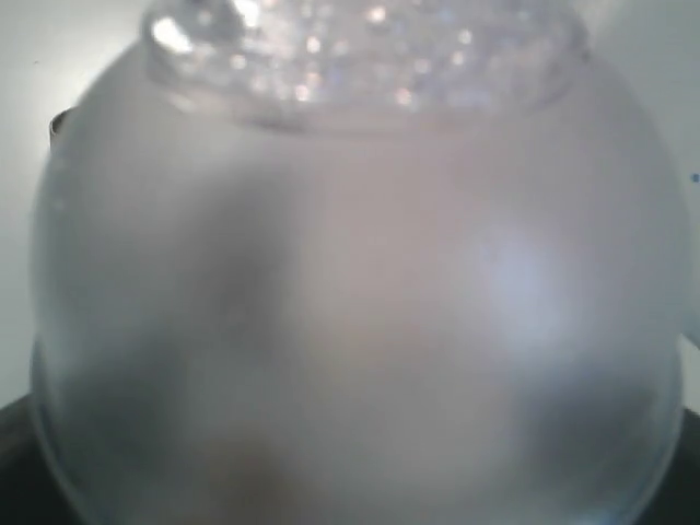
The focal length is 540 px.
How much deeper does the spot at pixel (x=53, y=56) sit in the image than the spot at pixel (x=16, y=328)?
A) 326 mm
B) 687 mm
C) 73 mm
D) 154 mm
A
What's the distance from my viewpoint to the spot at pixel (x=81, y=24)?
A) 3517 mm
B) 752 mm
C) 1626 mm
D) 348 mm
B
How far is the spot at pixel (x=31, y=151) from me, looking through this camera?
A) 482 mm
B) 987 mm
A
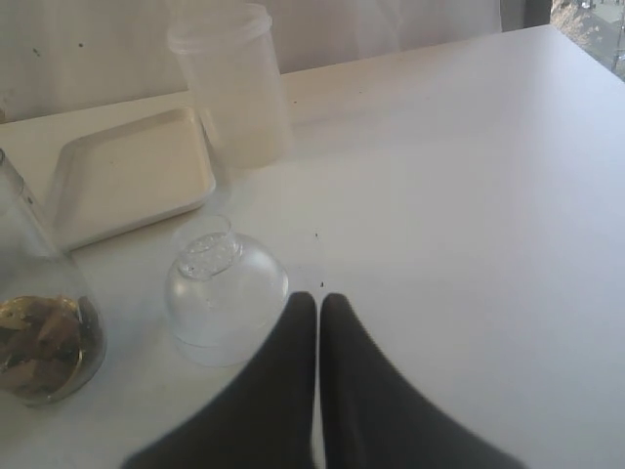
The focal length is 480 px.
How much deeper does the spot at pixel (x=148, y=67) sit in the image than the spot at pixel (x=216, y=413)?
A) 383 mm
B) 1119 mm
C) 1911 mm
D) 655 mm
D
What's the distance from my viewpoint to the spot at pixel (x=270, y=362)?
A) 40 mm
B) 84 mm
B
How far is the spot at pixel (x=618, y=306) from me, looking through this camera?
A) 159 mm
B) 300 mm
B
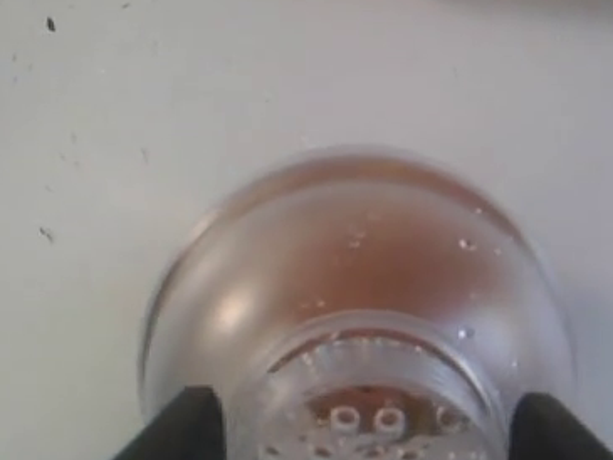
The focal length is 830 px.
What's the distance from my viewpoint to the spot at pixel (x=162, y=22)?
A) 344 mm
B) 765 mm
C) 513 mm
A
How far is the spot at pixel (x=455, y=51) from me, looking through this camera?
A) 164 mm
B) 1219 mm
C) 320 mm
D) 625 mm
C
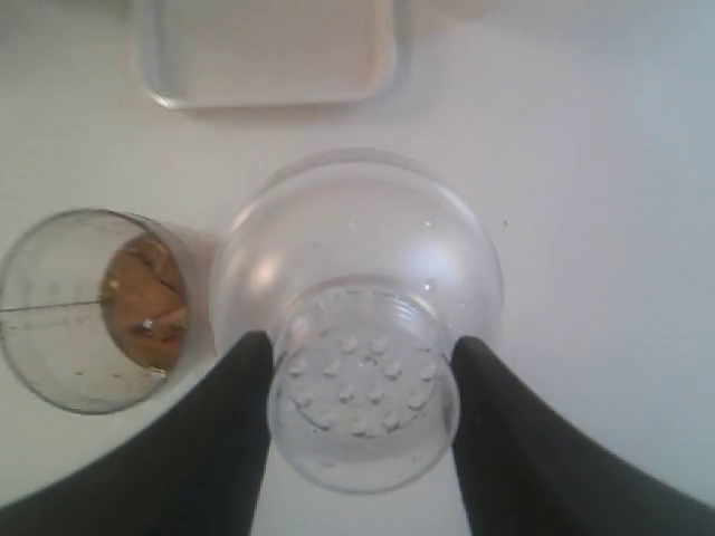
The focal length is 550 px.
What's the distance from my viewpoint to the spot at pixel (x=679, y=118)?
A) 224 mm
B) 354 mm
B
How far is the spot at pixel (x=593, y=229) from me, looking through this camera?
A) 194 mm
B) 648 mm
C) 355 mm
C
